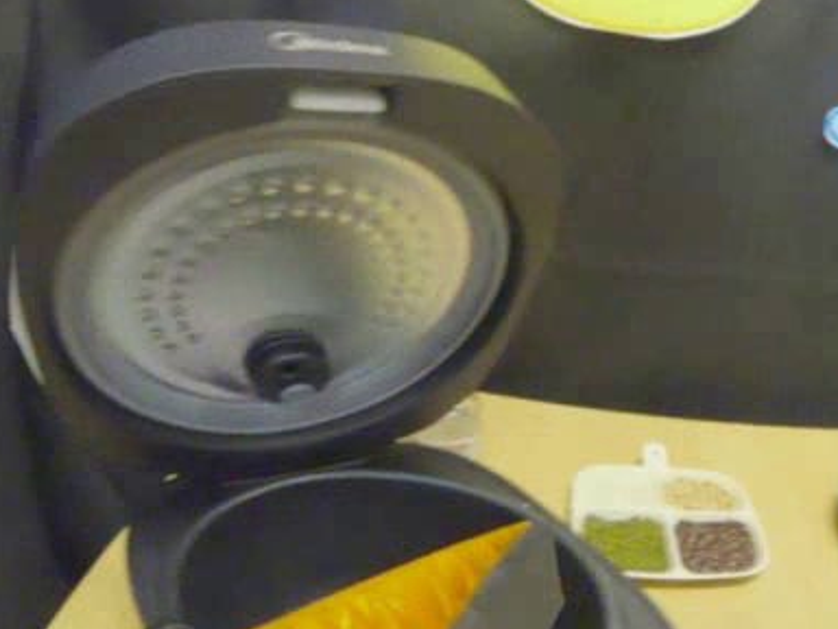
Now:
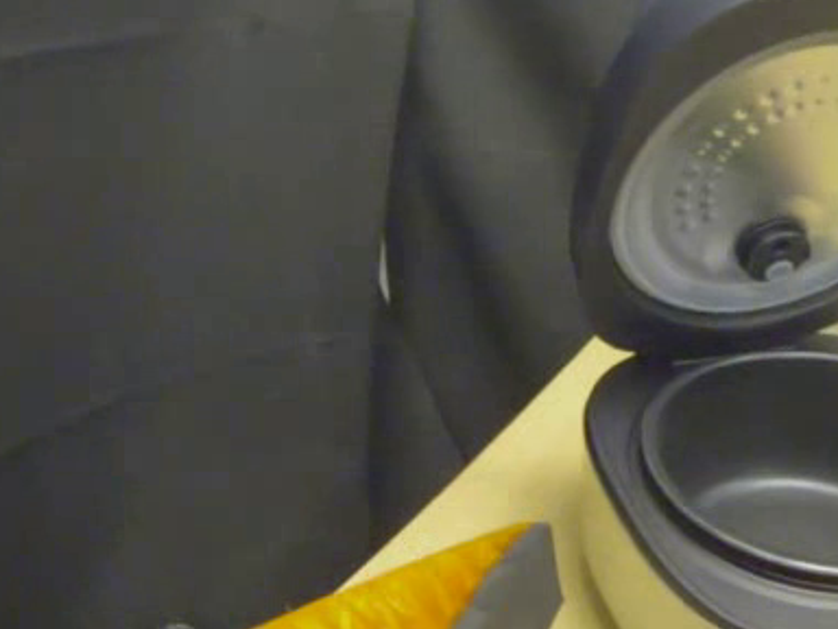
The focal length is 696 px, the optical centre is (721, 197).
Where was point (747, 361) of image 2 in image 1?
[294, 484]
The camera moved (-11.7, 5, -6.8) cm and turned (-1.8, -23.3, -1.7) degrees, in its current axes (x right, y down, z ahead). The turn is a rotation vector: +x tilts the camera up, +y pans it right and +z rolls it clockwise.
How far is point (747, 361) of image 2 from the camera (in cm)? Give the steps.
Match in image 1: (294, 484)
Lens distortion: too large to triangulate
Depth by eye ≈ 42.6 cm
